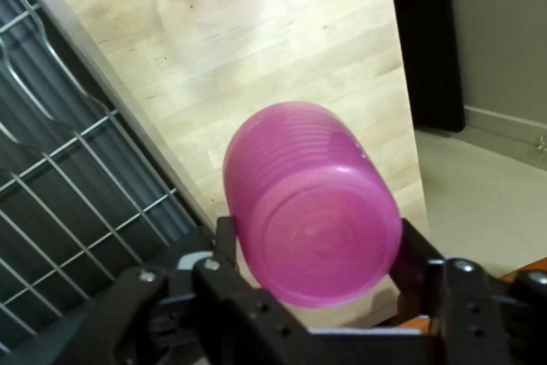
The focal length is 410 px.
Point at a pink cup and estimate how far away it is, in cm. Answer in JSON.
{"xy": [314, 212], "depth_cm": 13.9}
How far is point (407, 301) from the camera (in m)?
0.142
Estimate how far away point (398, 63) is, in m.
0.430
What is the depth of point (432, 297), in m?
0.126
